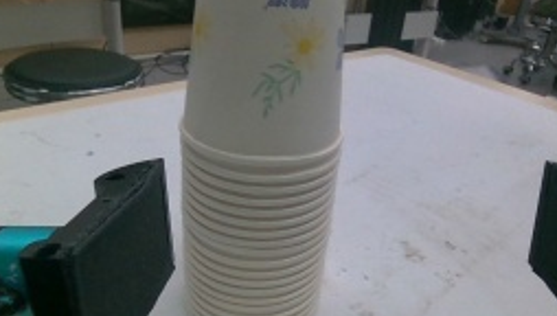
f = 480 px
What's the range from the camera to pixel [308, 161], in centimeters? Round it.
19 cm
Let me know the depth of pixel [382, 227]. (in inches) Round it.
13 in
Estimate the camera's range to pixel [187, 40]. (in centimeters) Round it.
286 cm
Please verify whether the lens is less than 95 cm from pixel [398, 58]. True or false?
True
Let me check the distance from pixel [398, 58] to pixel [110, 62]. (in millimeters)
811 mm
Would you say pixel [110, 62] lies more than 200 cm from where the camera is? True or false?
False
